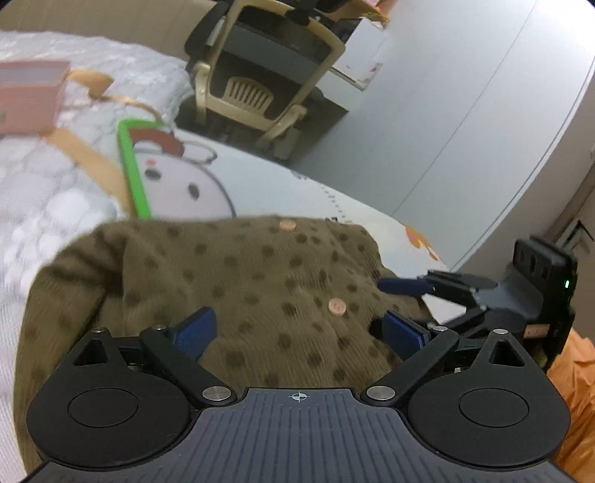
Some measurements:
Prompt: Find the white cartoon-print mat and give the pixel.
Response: (x=260, y=186)

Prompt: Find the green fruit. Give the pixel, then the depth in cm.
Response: no green fruit in this image

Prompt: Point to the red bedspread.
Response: not in the image

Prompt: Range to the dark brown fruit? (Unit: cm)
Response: not in this picture

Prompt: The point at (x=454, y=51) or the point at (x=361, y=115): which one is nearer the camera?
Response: the point at (x=454, y=51)

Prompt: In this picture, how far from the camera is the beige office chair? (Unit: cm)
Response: 97.0 centimeters

